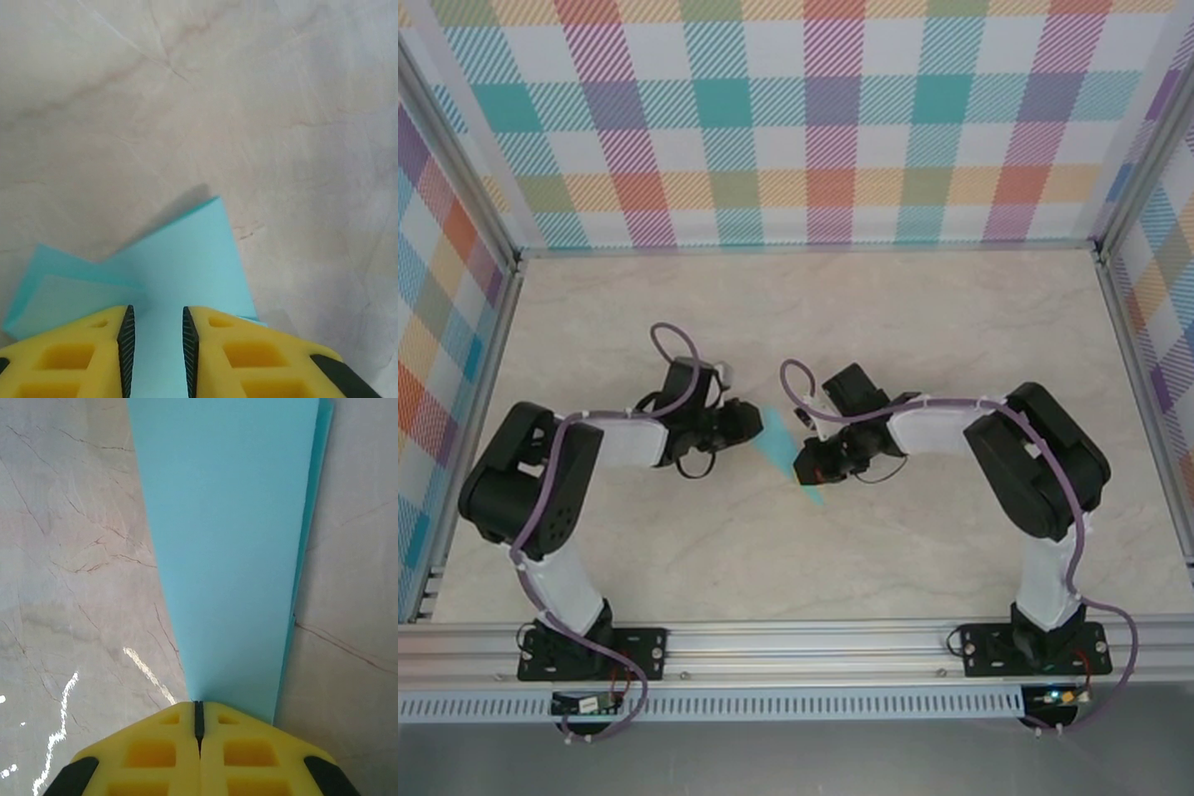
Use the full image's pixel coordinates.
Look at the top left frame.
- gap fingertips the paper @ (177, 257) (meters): 0.024
